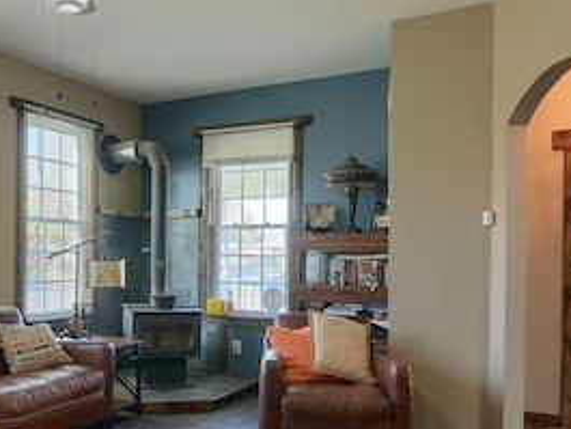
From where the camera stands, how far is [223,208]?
637 centimetres

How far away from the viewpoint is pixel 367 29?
489 centimetres

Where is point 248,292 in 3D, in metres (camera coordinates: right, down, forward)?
(-0.39, 0.77, 6.24)

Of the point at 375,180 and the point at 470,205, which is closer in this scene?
the point at 470,205

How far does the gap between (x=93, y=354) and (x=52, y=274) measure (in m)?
1.41

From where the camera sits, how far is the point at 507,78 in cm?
420

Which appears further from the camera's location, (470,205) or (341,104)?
(341,104)

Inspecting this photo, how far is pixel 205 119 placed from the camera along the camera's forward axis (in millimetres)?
6498

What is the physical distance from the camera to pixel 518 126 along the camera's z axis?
4.19 meters

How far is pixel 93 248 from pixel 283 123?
216 centimetres

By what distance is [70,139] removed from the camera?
18.6 ft

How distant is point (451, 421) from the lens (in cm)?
440

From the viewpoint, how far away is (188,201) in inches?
254

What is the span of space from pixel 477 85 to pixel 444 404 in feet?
6.84

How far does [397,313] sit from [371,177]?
1.38 metres

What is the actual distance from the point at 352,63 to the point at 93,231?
278cm

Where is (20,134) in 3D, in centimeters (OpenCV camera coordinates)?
(-219, -67, 494)

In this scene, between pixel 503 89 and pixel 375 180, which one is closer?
pixel 503 89

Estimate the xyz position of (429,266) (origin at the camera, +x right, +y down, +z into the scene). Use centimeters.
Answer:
(92, 36, 453)

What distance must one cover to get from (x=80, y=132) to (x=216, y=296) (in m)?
2.10

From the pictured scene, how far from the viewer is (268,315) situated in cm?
604
